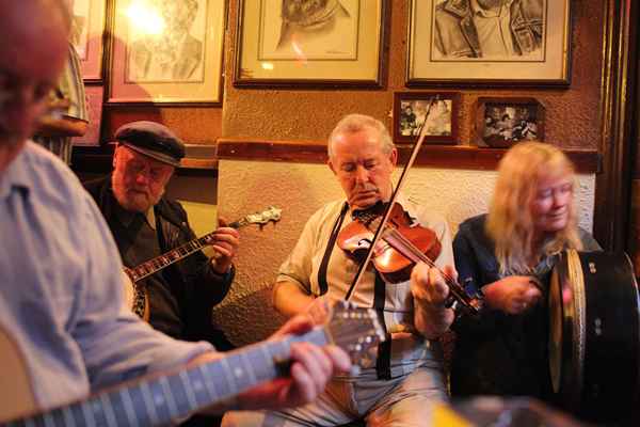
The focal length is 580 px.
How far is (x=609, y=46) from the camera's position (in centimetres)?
213

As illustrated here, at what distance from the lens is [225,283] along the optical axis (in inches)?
84.0

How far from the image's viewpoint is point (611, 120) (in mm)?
2123

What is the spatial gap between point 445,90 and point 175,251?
3.89ft

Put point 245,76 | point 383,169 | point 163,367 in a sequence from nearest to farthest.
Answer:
point 163,367, point 383,169, point 245,76

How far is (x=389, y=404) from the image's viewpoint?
1771 mm

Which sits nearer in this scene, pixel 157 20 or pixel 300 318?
pixel 300 318

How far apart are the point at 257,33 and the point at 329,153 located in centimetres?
64

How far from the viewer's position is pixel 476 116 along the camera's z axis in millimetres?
2203

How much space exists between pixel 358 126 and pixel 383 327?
69 centimetres

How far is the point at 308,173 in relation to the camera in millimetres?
2324

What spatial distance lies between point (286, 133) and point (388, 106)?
0.43m

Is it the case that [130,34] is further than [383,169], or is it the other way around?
[130,34]

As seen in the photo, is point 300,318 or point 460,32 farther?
point 460,32

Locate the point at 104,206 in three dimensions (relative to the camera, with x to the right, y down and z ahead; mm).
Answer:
(-784, -25, 2105)

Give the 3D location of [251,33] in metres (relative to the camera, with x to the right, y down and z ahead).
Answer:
(-0.28, -0.74, 2.39)

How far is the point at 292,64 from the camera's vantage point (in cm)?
235

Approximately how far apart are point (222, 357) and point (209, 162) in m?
1.64

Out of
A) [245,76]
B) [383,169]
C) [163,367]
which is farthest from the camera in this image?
[245,76]

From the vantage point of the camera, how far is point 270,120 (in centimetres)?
238

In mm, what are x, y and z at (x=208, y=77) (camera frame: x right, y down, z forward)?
(-496, -605, 2580)

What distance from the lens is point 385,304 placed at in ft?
6.16

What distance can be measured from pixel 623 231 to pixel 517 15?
90 centimetres
